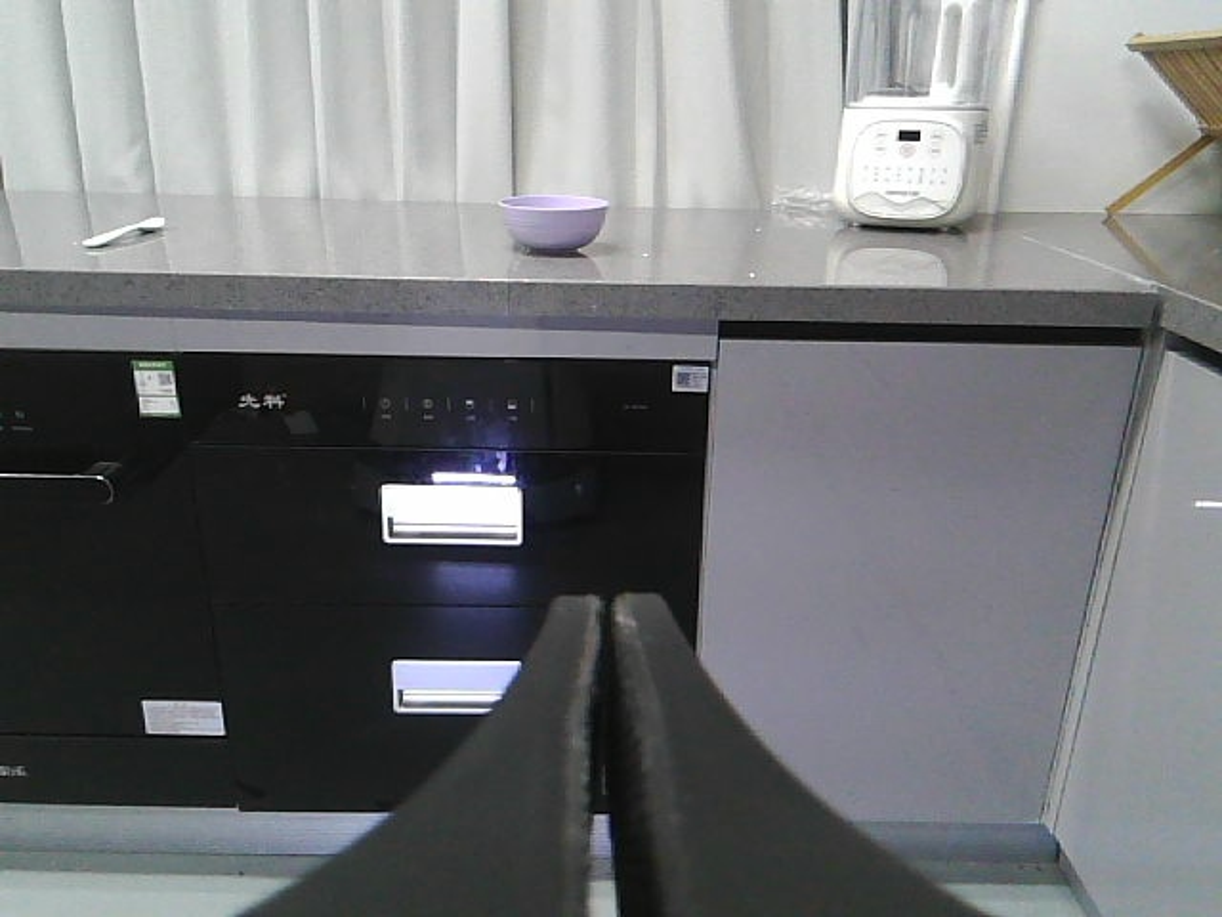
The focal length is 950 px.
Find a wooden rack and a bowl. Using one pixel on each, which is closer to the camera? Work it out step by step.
Wooden rack: pixel (1186, 58), depth ~ 133.8 cm
Bowl: pixel (545, 220), depth ~ 108.4 cm
Compare the depths: 108.4 < 133.8
Closer: bowl
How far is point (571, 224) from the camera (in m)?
1.093
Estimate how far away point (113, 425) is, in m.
1.059
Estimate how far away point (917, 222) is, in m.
1.325
